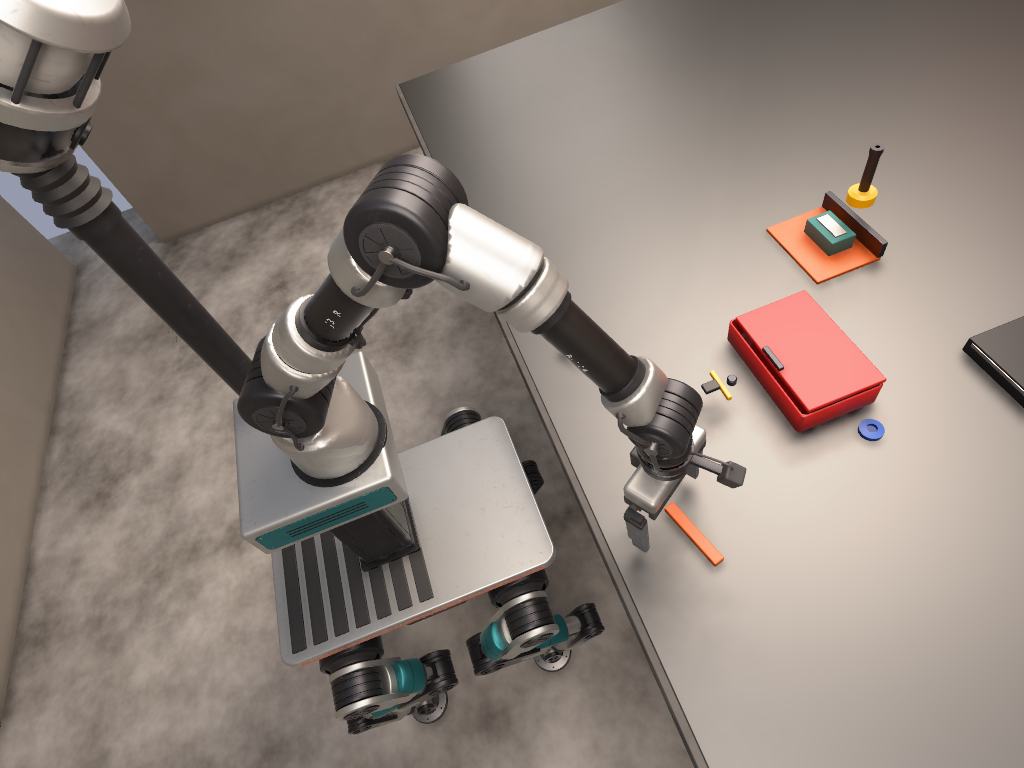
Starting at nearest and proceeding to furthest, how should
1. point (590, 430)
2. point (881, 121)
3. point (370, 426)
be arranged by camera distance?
1. point (370, 426)
2. point (590, 430)
3. point (881, 121)

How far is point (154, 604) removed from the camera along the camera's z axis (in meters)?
1.90

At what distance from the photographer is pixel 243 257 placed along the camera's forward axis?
281.3cm

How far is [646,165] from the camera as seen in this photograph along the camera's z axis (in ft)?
4.68

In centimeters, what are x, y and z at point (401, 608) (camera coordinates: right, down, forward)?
(-20.6, 41.8, 114.5)

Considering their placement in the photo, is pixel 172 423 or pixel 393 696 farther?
pixel 172 423

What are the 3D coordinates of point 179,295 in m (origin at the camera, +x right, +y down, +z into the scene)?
(-0.444, -0.118, 0.821)

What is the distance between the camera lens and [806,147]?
4.455ft

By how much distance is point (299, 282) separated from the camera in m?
2.64

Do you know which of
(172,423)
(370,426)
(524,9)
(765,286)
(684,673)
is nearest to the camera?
(684,673)

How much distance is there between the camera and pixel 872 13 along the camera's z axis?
159.8cm

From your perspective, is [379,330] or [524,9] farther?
[524,9]

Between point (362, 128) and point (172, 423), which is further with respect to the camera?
point (362, 128)

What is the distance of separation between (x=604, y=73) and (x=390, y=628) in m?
1.49

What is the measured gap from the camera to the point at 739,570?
0.88 metres

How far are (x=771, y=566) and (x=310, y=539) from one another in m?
0.88

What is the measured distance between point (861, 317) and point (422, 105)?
1.30m

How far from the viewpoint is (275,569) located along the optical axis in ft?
4.08

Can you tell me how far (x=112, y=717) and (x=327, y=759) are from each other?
675 millimetres

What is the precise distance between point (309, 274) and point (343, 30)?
39.94 inches

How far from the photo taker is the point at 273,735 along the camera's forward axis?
1.62 metres

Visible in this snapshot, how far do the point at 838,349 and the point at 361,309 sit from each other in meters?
0.76

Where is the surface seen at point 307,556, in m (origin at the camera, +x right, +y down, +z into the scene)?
(-0.413, 0.349, 1.243)
